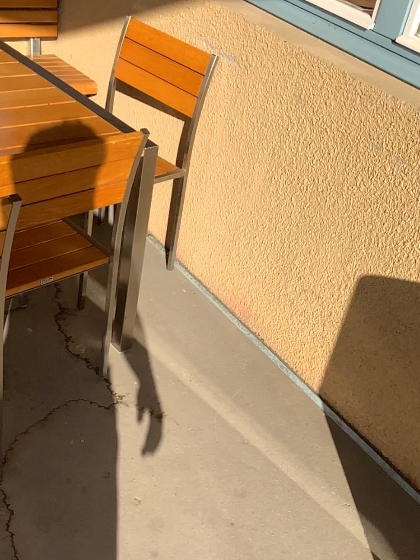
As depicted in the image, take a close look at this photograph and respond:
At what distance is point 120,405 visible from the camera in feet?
6.90

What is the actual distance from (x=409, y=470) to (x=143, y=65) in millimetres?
1658

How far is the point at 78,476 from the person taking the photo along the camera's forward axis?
185cm

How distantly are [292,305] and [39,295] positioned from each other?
0.89m

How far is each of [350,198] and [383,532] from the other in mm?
940

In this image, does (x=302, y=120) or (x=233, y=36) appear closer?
(x=302, y=120)

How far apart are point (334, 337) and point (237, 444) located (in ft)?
1.51

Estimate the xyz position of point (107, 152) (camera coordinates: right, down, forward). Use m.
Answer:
(-0.25, -0.31, 1.70)

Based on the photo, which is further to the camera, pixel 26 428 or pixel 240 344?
pixel 240 344

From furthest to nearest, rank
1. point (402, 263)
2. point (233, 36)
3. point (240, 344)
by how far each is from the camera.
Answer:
point (240, 344) > point (233, 36) > point (402, 263)

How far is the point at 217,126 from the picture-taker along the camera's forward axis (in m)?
2.44

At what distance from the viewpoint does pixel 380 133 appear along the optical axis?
1.87 m

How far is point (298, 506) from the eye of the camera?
74.7 inches

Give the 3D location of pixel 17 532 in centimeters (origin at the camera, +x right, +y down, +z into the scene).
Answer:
(-47, 62, 169)

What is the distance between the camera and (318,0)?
7.15ft

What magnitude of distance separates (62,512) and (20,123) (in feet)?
3.37

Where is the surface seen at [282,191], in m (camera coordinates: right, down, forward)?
(0.24, -0.28, 2.23)

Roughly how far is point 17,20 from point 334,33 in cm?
162

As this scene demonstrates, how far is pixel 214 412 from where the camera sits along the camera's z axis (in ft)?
7.08

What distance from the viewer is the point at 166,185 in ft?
9.31

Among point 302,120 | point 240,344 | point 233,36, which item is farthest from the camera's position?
point 240,344

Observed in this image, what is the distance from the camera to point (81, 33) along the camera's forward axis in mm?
3109

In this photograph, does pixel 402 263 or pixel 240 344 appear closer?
pixel 402 263
